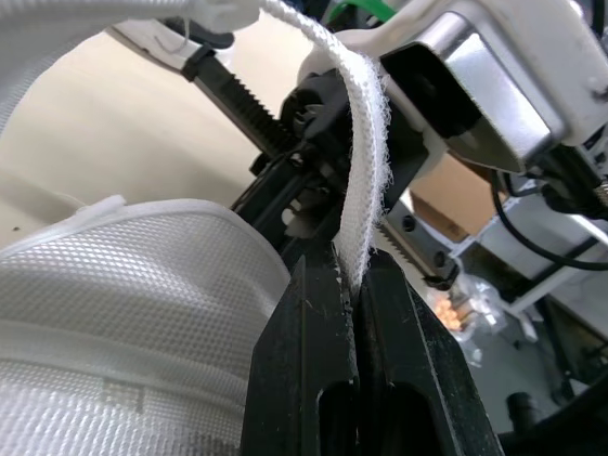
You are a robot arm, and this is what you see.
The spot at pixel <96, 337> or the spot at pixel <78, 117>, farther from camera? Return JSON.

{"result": "spot at pixel <78, 117>"}

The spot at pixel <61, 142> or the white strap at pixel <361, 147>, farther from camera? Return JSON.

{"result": "spot at pixel <61, 142>"}

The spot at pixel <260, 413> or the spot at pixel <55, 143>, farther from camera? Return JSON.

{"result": "spot at pixel <55, 143>"}

